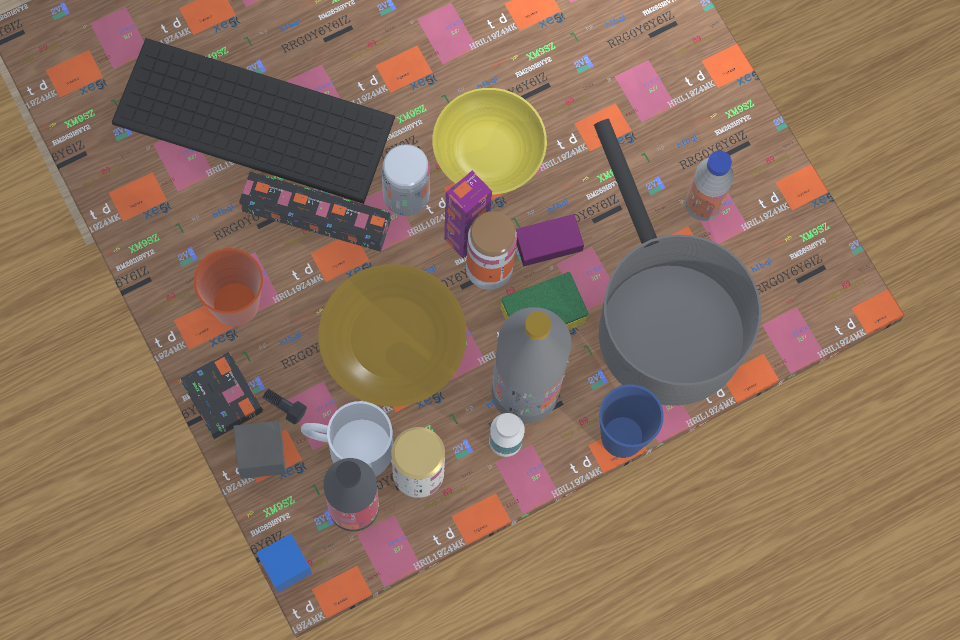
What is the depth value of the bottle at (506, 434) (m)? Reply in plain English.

I'd estimate 2.53 m.

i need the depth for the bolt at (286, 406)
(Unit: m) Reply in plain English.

Roughly 2.60 m.

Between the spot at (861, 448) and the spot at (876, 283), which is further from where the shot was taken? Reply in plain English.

The spot at (861, 448) is the farther one.

